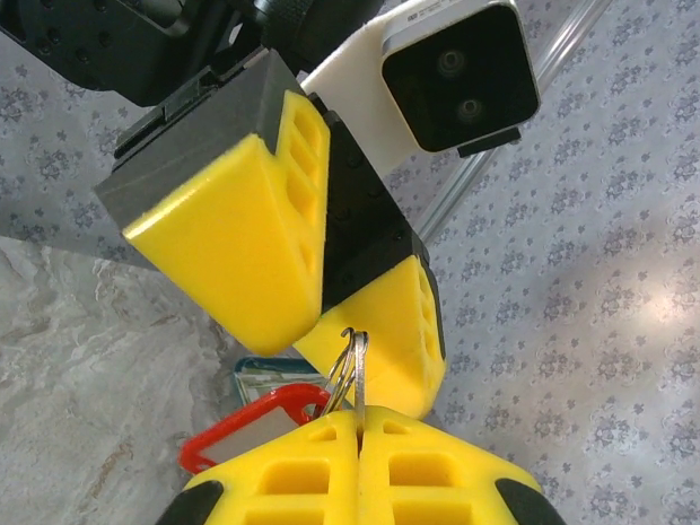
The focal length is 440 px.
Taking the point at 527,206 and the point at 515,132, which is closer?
the point at 515,132

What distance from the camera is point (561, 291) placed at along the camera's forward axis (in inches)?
26.81

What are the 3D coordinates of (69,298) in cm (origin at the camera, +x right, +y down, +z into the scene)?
(-36.5, 4.7, 57.1)

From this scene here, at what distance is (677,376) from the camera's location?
1.756 ft

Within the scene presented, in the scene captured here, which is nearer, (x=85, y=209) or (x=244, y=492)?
(x=244, y=492)

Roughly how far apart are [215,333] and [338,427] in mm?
624

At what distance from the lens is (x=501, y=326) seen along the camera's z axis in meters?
0.748

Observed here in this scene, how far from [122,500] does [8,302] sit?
282 millimetres

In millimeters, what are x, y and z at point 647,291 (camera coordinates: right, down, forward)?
(401, 40, 586)

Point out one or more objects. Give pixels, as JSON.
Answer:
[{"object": "keyring", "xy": [351, 366]}]

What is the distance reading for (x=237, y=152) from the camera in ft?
0.274

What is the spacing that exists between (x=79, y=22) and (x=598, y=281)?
67.2cm

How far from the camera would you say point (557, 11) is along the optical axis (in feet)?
2.513

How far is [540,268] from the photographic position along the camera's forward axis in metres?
0.721

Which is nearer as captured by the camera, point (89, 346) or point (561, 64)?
point (89, 346)

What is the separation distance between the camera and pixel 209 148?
9.1 centimetres

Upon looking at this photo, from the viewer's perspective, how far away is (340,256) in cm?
18.0

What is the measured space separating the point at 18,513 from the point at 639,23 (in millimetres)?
992
